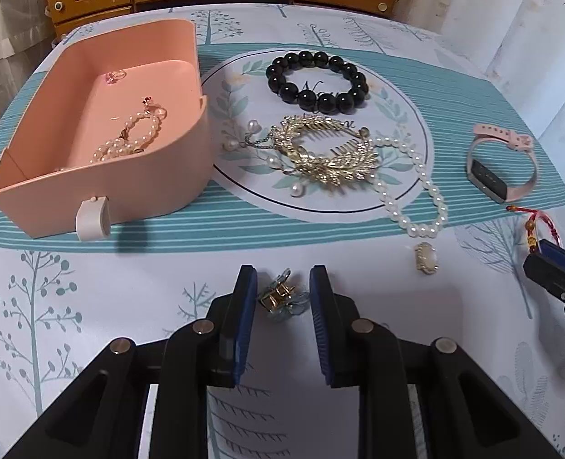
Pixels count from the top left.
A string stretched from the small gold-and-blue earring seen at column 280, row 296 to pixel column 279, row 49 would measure 24.6 centimeters.
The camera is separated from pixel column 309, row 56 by 22.4 centimeters.
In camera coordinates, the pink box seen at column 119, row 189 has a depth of 11.8 centimeters.
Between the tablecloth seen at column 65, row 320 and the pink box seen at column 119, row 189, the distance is 8.0 centimeters.
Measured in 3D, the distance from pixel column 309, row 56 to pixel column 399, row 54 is 15.2 centimeters.
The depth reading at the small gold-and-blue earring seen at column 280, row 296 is 13.0 centimeters.
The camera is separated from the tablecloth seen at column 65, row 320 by 11.1 centimeters.
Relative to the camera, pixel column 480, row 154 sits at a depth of 20.9 centimeters.
